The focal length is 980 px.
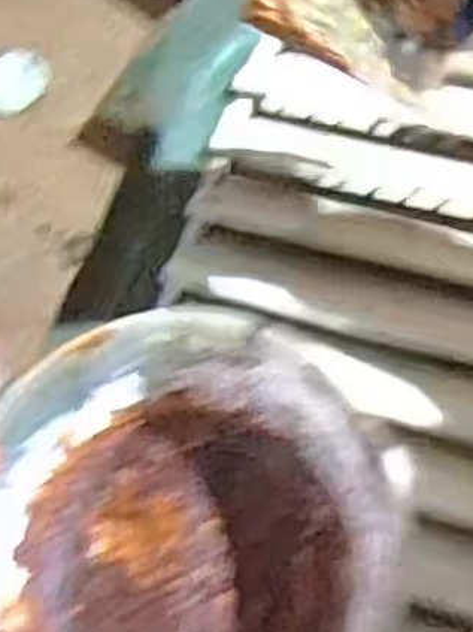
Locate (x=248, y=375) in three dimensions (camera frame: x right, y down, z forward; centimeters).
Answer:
(0.6, 2.9, 49.2)

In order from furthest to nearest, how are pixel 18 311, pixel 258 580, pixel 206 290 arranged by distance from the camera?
pixel 18 311 > pixel 206 290 > pixel 258 580

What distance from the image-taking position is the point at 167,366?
0.50 meters

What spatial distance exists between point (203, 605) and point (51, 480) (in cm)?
10.1

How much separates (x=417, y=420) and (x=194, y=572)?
13.8 centimetres

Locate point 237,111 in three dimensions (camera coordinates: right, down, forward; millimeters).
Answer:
(1, -125, 591)

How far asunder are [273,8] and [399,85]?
2.68 inches

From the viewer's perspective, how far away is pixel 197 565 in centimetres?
49.0

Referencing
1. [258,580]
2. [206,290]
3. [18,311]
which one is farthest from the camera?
[18,311]

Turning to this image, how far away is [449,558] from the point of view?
49.5 centimetres

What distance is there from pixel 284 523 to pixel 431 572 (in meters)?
0.08

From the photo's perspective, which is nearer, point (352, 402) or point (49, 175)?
point (352, 402)

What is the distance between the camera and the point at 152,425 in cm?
52.2

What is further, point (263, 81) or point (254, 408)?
point (263, 81)

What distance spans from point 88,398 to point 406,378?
168 millimetres

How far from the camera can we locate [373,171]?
58.8 centimetres

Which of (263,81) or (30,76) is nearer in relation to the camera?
(263,81)

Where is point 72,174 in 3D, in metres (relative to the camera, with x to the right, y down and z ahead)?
(-0.233, -0.202, 1.377)

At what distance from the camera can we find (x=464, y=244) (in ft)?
1.81

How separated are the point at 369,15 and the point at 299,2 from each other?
32 millimetres

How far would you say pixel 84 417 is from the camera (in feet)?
1.67

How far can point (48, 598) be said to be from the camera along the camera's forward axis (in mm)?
492

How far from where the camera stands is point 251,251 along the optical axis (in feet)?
1.83
